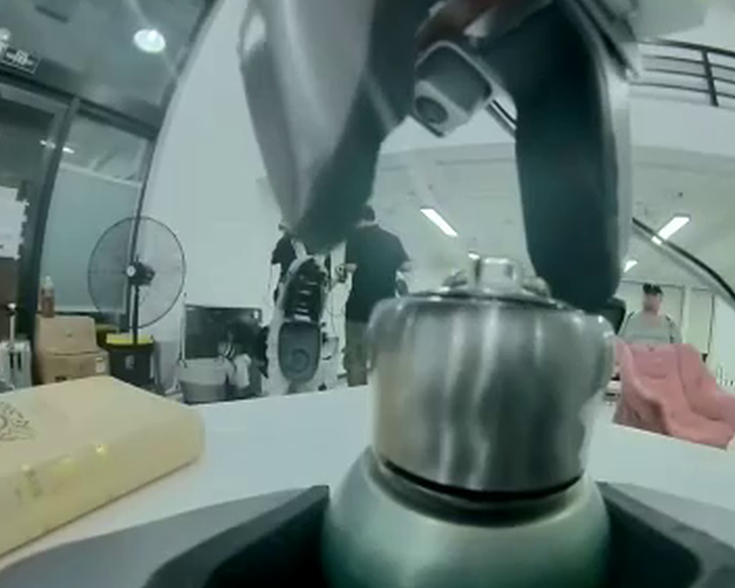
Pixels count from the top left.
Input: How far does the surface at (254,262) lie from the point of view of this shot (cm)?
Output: 371.2
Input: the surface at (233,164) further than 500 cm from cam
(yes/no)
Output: No.
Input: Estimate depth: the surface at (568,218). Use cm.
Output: 7.0
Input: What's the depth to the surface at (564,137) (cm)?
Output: 7.3
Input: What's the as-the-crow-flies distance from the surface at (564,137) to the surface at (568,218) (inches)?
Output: 1.0
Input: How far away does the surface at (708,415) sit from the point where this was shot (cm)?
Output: 100.8
